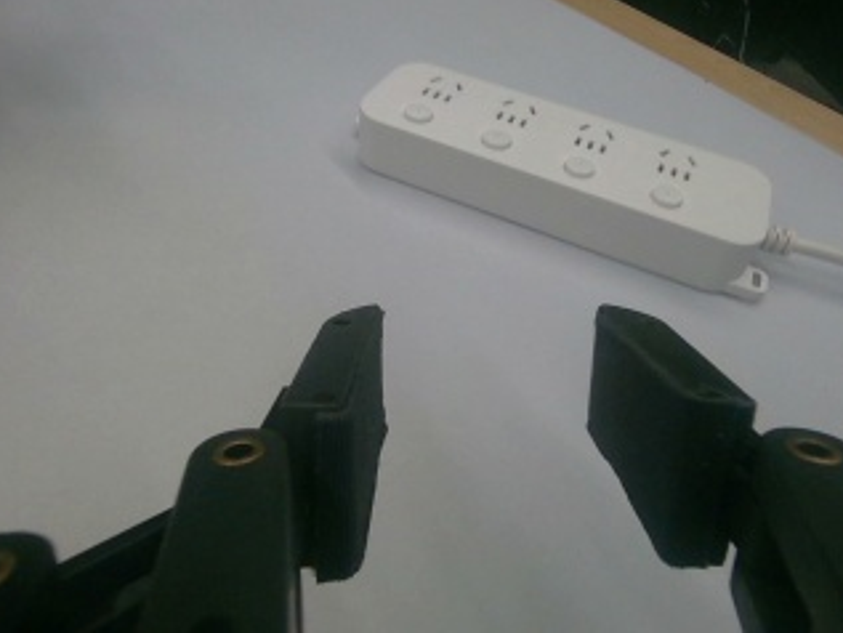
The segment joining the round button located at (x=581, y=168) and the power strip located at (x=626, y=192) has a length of 2.3 centimeters.
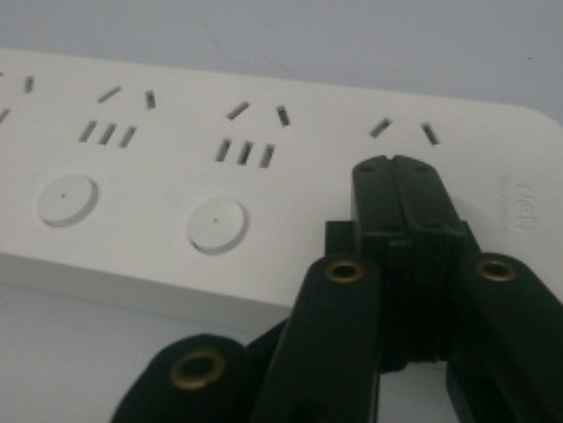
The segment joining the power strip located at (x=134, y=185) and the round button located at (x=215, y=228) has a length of 2.8 centimeters.
